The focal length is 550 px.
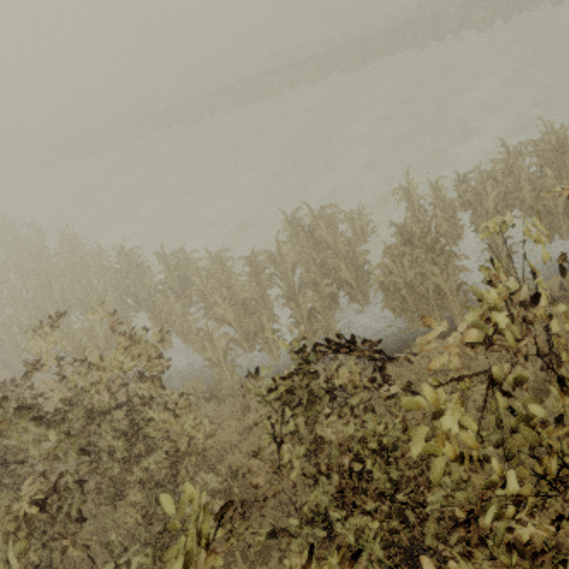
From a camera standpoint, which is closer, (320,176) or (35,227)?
(320,176)

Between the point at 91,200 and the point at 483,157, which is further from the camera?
the point at 91,200

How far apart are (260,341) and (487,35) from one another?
26.5 m

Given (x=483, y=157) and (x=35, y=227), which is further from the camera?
(x=35, y=227)

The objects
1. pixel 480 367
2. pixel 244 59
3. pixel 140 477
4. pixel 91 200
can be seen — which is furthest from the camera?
pixel 244 59

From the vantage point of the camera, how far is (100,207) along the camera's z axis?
98.7ft

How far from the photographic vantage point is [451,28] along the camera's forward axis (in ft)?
101

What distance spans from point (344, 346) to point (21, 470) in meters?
5.30

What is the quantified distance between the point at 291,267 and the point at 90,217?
62.9ft

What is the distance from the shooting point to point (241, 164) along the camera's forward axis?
27.6 metres

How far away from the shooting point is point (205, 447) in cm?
1078

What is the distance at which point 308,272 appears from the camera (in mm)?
13189

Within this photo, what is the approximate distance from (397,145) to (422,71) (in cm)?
1068

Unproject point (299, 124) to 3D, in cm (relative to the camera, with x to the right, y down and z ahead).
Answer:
(84, -900, 2985)

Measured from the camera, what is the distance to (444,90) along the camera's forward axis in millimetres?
25482

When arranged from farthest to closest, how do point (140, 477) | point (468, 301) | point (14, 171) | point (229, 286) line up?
point (14, 171), point (229, 286), point (468, 301), point (140, 477)

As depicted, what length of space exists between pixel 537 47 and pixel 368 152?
11101mm

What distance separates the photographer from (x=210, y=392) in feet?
39.7
